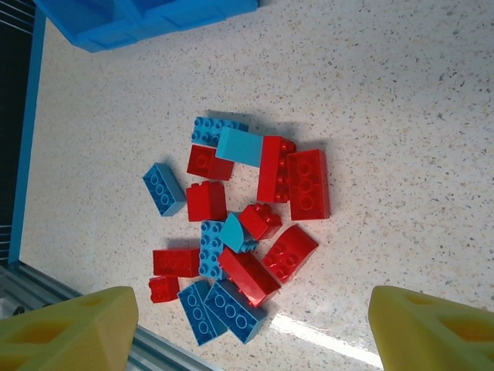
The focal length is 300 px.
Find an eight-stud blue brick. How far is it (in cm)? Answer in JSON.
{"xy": [206, 133], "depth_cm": 34.8}
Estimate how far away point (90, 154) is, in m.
0.505
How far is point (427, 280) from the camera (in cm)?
24.3
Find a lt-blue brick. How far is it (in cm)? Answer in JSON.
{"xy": [206, 326], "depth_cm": 33.2}
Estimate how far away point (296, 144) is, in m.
0.309
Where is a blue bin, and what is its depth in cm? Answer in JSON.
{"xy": [105, 34], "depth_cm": 41.0}
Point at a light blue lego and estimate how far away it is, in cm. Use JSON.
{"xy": [167, 193], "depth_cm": 37.5}
